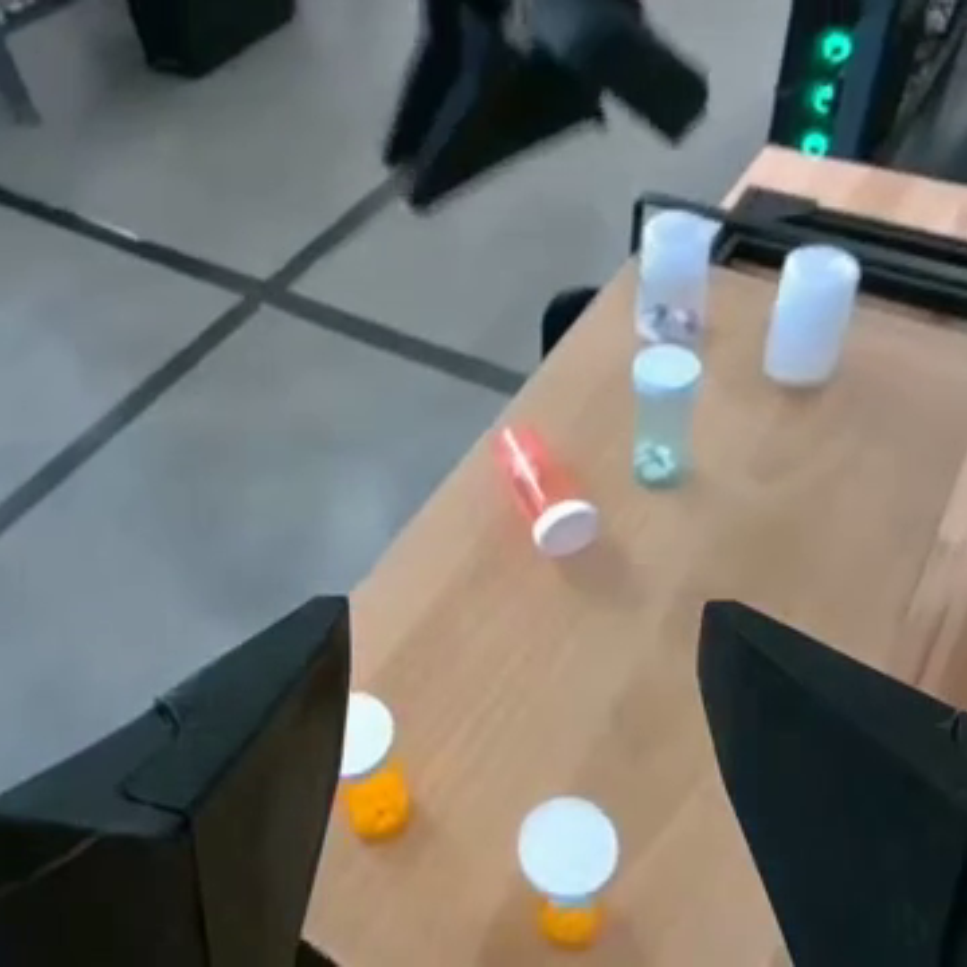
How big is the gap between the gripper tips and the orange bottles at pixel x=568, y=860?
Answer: 14 centimetres from the fingertips.
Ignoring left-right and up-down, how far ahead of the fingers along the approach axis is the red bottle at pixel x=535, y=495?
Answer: 27 centimetres more.
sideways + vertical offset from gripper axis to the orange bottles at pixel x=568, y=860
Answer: Go 2 centimetres right and 11 centimetres down.
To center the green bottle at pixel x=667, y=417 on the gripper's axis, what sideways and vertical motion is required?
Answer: You'd move 7 centimetres right and 4 centimetres down.
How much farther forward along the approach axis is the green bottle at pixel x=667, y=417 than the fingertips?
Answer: 25 centimetres along the approach axis.
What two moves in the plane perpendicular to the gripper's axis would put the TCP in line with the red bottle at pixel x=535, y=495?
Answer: It's 2 centimetres right and 8 centimetres down in the gripper's frame.
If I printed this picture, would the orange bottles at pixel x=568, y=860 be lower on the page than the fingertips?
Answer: Yes.
